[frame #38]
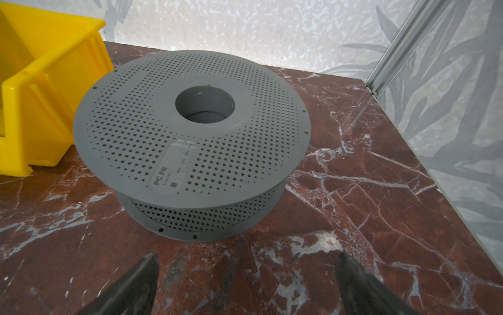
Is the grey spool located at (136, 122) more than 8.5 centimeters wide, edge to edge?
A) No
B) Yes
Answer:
B) Yes
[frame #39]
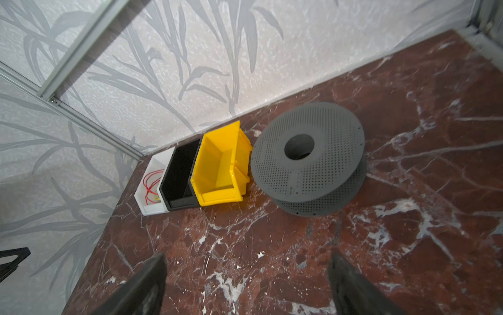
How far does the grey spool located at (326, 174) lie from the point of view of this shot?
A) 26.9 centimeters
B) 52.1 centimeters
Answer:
A) 26.9 centimeters
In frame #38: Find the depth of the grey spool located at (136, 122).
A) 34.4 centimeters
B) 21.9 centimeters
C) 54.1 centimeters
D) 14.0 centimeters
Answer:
D) 14.0 centimeters
